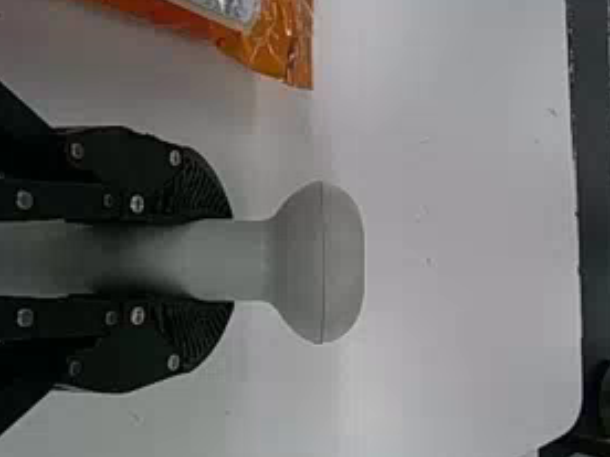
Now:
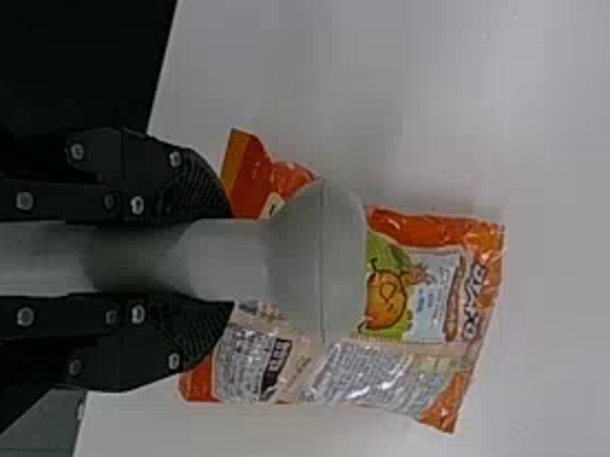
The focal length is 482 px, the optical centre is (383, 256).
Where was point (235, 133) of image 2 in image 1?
out of view
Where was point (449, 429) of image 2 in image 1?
[304, 82]
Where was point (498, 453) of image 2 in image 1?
[399, 173]
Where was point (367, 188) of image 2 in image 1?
out of view
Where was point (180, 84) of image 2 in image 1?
out of view
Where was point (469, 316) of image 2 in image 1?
out of view
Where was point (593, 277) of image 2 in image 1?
out of view
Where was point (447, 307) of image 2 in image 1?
out of view
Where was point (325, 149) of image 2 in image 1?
out of view
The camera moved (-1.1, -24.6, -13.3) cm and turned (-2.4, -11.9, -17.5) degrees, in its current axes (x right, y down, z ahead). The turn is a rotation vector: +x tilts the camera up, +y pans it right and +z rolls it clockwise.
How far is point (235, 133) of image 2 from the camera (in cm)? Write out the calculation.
In image 1: out of view, so can't triangulate
Estimated depth ≈ 26.1 cm
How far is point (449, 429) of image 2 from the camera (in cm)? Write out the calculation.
In image 1: (304, 82)
Lens distortion: small
Without the rotation = (304, 82) rotated by (2.4, 11.9, 17.5) degrees = (463, 58)
Disparity in y = 58 − 429 = -371 px
Pixels from centre = 58 − 256 = -198 px
Depth = (focal length × move down − pixels from centre × move ahead) / disparity = (482 × (-24.6) − (-198) × (-13.3)) / (-371) = (-11857.2 − 2633.4) / (-371) = -14490.6 / (-371) = 39.1 cm
